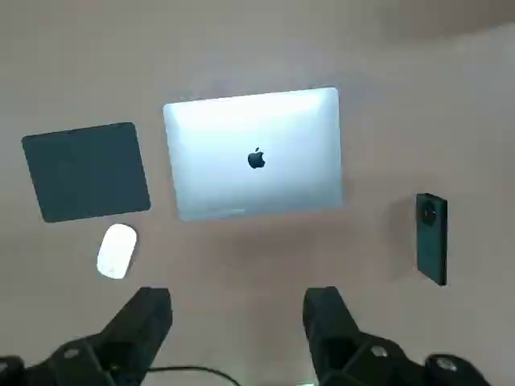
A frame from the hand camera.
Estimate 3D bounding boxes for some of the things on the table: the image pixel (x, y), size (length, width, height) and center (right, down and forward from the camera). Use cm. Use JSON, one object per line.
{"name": "dark green smartphone", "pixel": [431, 210], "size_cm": [15.7, 2.3, 6.8], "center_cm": [31.4, 8.0, 56.3]}

